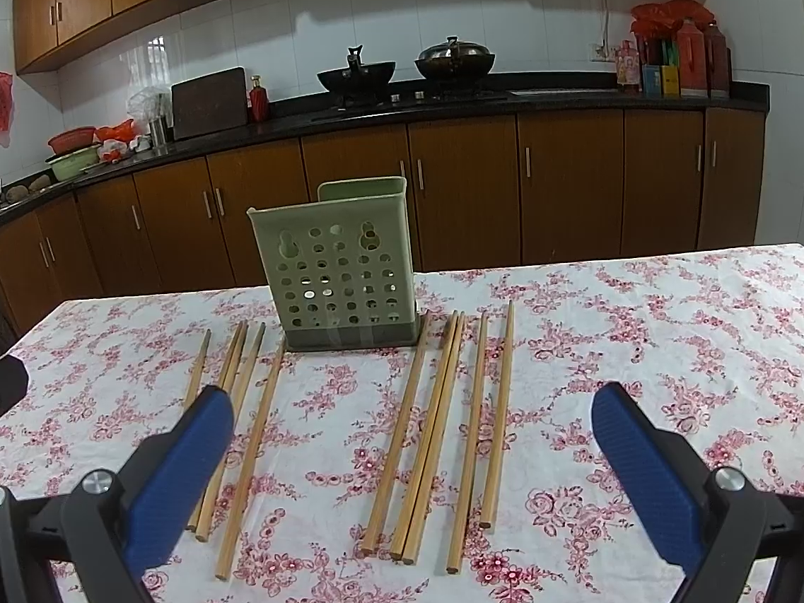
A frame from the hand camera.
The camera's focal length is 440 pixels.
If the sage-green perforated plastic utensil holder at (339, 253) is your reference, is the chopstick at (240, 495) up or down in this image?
down
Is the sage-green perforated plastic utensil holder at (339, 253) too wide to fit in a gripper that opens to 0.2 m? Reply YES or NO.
NO
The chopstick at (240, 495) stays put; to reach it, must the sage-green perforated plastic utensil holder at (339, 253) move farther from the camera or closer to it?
closer
